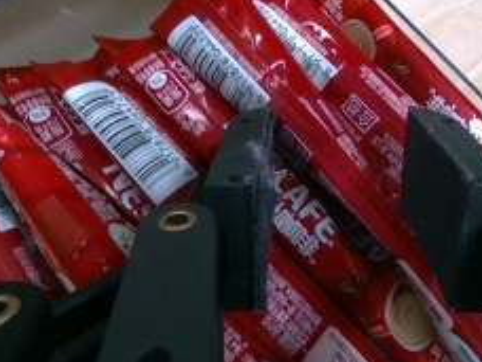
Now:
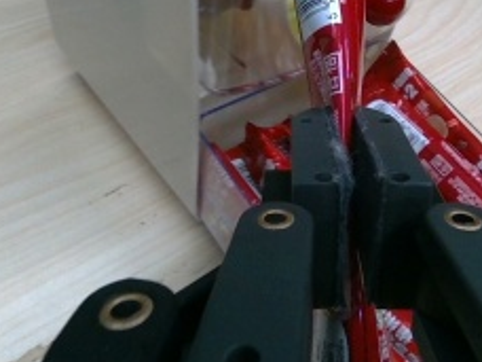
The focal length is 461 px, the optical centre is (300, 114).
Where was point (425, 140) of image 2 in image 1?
[332, 69]
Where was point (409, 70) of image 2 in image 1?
out of view
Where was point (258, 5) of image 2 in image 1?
out of view
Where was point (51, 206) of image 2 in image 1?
out of view
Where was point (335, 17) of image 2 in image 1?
out of view
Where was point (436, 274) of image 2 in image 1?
on the gripper
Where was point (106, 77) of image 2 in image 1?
out of view
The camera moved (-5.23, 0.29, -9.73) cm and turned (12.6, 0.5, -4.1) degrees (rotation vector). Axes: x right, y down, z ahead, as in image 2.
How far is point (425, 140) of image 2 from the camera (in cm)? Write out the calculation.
In image 1: (332, 69)
Lens distortion: small
Corrected for the turn = (332, 69) rotated by (-12.6, -0.5, 4.1) degrees = (328, 173)
Parallax in x = 328 - 425 = -97 px
Pixels from centre = 328 - 300 = 28 px
Depth = (focal length * move right - pixels from centre * move ahead) / parallax = (461 * (-5.23) - 28 * (-9.73)) / (-97) = (-2411.03 - (-272.44)) / (-97) = -2138.59 / (-97) = 22.0 cm
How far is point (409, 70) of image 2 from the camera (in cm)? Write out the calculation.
In image 1: out of view, so can't triangulate
Depth by eye ~ 23.7 cm
